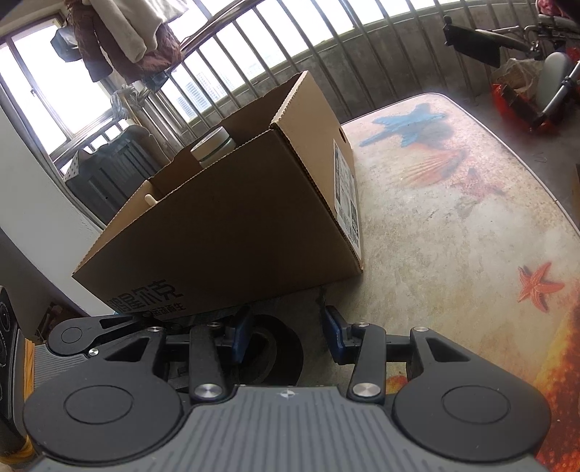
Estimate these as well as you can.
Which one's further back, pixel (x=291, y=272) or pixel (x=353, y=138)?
Pixel (x=353, y=138)
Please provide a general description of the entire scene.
A brown cardboard box stands on a table decorated with starfish, with a black gripper visible in the foreground. Behind the table, a metal railing runs along a bright, glazed area, and clothing hangs at the upper left. Some red and black equipment is visible in the background at the upper right.
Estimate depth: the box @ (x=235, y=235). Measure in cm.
16.5 cm
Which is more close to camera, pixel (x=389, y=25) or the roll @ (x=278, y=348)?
The roll @ (x=278, y=348)
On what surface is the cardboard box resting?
The cardboard box is resting on a table decorated with sea-themed images.
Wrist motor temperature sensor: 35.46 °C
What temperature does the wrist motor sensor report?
The wrist motor sensor reports a temperature of 35.46 °C.
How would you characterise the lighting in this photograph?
Backlit by bright daylight
